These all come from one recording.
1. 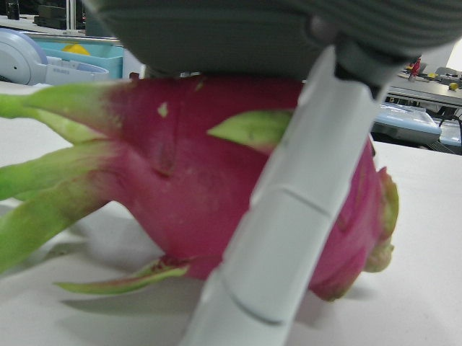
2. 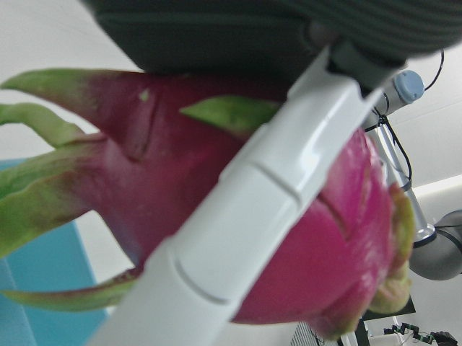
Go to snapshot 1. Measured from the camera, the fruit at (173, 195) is 11.1 centimeters away.
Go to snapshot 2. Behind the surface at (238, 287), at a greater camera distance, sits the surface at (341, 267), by 3.5 centimeters.
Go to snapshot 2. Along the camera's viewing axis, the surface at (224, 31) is 8.1 centimeters out.
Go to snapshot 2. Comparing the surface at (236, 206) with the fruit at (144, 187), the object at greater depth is the fruit at (144, 187).
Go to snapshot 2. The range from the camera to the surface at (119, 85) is 10.6 centimeters.
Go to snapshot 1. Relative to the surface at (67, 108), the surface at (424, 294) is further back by 6.9 centimeters.
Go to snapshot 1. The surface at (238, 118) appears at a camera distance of 10.0 centimeters.
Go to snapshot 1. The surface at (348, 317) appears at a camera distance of 15.9 centimeters.
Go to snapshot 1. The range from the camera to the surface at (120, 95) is 11.2 centimeters.
